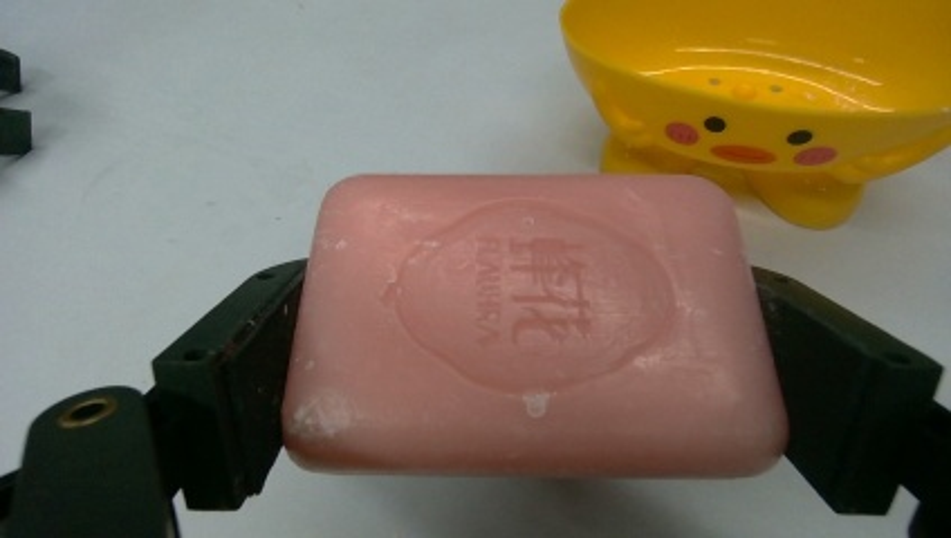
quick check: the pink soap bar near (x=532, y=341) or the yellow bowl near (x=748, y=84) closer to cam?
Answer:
pink soap bar
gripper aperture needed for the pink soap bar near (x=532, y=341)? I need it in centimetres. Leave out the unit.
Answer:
4.7
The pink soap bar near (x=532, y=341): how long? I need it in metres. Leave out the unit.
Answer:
0.072
